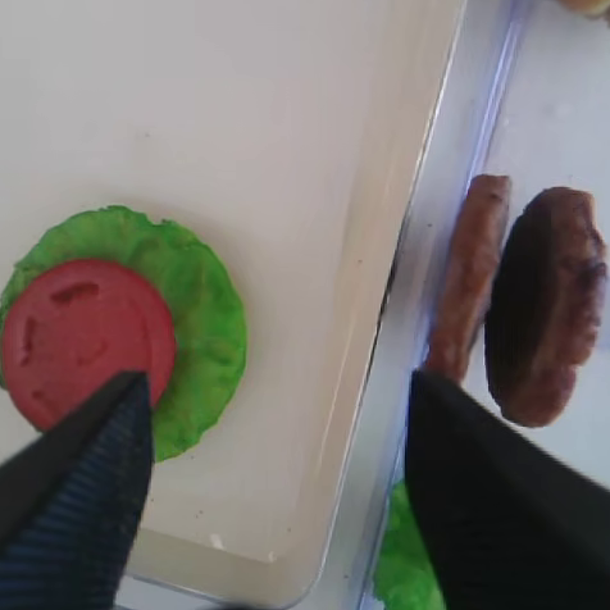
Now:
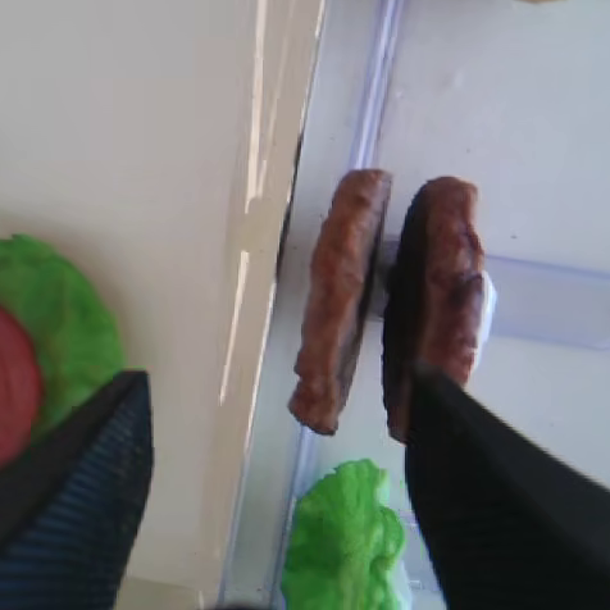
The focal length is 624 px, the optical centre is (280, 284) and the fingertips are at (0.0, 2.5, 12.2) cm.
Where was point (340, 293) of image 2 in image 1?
[478, 272]
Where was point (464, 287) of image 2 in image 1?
[592, 271]
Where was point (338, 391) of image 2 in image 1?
[465, 363]
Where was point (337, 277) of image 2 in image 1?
[476, 257]
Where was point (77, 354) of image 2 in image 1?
[209, 330]
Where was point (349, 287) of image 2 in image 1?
[487, 266]
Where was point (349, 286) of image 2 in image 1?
[487, 265]
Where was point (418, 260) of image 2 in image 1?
[540, 254]
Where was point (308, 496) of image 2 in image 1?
[399, 485]
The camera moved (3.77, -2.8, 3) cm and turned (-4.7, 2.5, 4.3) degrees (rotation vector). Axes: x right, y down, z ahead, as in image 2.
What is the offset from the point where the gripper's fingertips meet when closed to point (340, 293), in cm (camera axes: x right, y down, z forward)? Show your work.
Same point in image 1: (478, 272)
Lens distortion: small
With the camera's turn undone = (478, 272) rotated by (4.7, -2.5, -4.3) degrees = (446, 207)
Parallax in x = 446 - 340 = 106 px
Pixels from centre = 446 - 280 = 166 px
Depth = (focal length * move right - pixels from centre * move ahead) / parallax = (624 * 3.77 - 166 * 3) / 106 = (2352.48 - 498) / 106 = 1854.48 / 106 = 17.5 cm
Right of the camera = (x - centre x) * depth / focal length = (340 - 280) * 17.5 / 624 = 1.7 cm
Down from the camera = (y - centre y) * depth / focal length = (293 - 284) * 17.5 / 624 = 0.3 cm
From the fingertips = (right, down, depth) - fingertips = (1.7, 0.3, 17.5) - (0.0, 2.5, 12.2) = (1.7, -2.2, 5.3) cm
Would closing now pinch that exact spot? no
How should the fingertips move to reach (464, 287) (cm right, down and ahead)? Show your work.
Same point in image 1: (592, 271)
Lens distortion: small
With the camera's turn undone = (592, 271) rotated by (4.7, -2.5, -4.3) degrees = (557, 198)
Parallax in x = 557 - 464 = 93 px
Pixels from centre = 557 - 280 = 277 px
Depth = (focal length * move right - pixels from centre * move ahead) / parallax = (624 * 3.77 - 277 * 3) / 93 = (2352.48 - 831) / 93 = 1521.48 / 93 = 16.4 cm
Right of the camera = (x - centre x) * depth / focal length = (464 - 280) * 16.4 / 624 = 4.8 cm
Down from the camera = (y - centre y) * depth / focal length = (287 - 284) * 16.4 / 624 = 0.1 cm
From the fingertips = (right, down, depth) - fingertips = (4.8, 0.1, 16.4) - (0.0, 2.5, 12.2) = (4.8, -2.4, 4.2) cm
Would closing now pinch that exact spot? no
